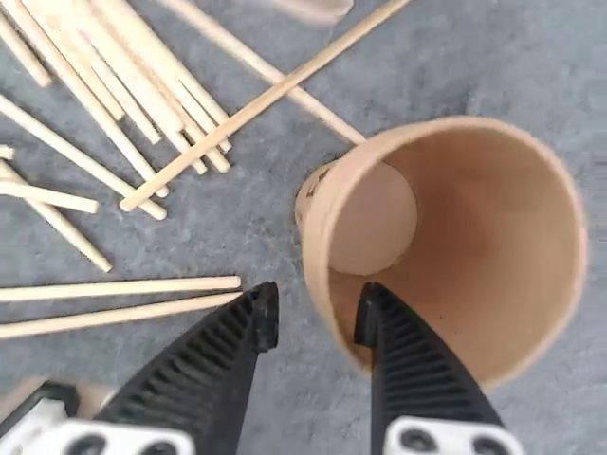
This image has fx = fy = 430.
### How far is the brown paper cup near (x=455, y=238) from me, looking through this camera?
about 18.0 cm

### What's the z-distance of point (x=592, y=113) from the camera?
about 25.2 cm

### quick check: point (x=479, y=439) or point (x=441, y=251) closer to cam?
point (x=479, y=439)

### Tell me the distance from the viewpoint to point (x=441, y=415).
about 8.2 cm

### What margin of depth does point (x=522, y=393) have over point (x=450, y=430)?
about 18.5 cm

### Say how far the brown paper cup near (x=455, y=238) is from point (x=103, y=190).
about 15.4 cm

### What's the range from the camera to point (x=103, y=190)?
about 19.0 cm

